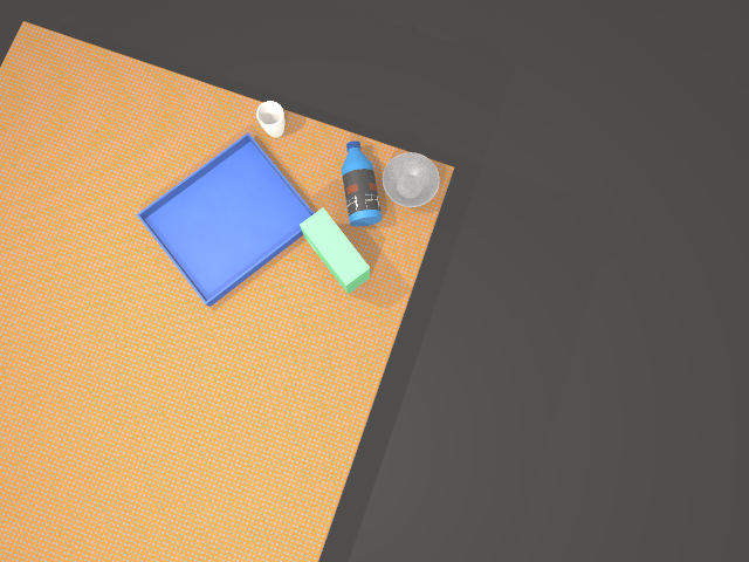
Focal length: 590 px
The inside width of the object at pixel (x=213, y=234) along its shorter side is 22.7 centimeters.
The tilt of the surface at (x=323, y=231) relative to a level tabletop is 0 deg.
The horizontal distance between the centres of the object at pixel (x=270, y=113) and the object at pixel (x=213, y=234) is 21.9 centimeters.
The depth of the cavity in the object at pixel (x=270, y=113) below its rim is 7.5 centimeters.
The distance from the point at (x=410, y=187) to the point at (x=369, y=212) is 12.9 centimeters.
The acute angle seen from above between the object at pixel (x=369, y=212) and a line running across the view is 81 deg.
